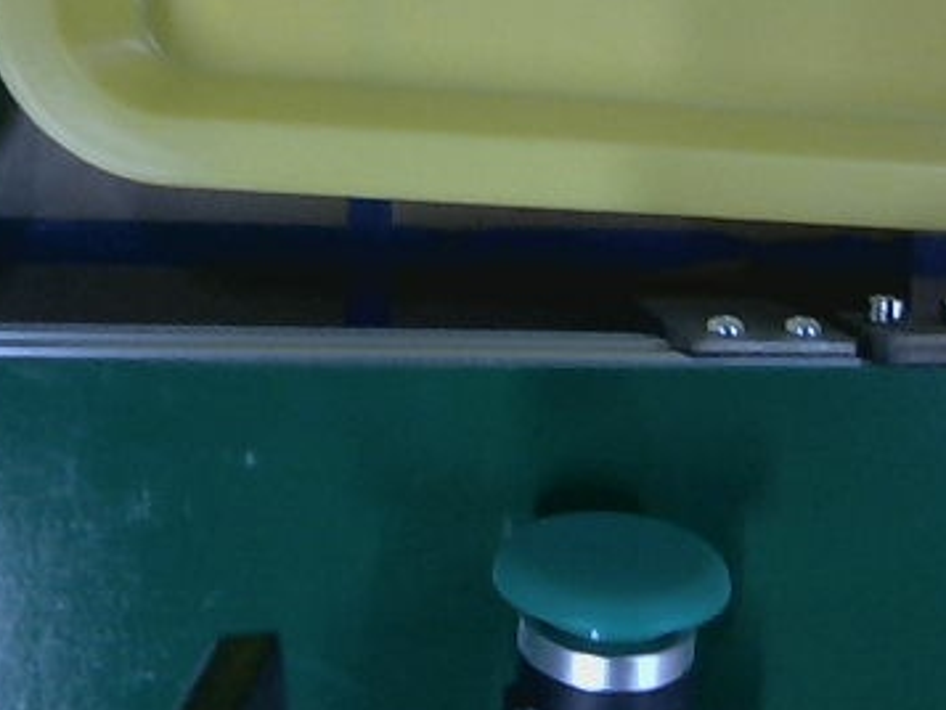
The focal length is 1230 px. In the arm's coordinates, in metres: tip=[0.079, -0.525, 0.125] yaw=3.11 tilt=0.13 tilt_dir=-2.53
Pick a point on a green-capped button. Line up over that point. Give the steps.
Green-capped button: pixel (597, 578)
Spot straight below the gripper: (593, 521)
Offset right in the picture ≈ -0.001 m
Offset up in the picture ≈ -0.007 m
Picture right, in the arm's axes = (cos(yaw), sin(yaw)) = (cos(3.11), sin(3.11)) = (-1.000, 0.032)
Picture up, in the arm's axes = (-sin(yaw), cos(yaw)) = (-0.032, -1.000)
Move = offset right × picture right + offset up × picture up = -0.001 × (-1.000, 0.032) + (-0.007) × (-0.032, -1.000) = (0.001, 0.007) m
Target = tip + move = (0.079, -0.525) + (0.001, 0.007) = (0.080, -0.518) m
Distance to move = √(0.001² + 0.007²) = 0.007 m
Lined up already (within 0.02 m)? 0.007 < 0.02, so yes
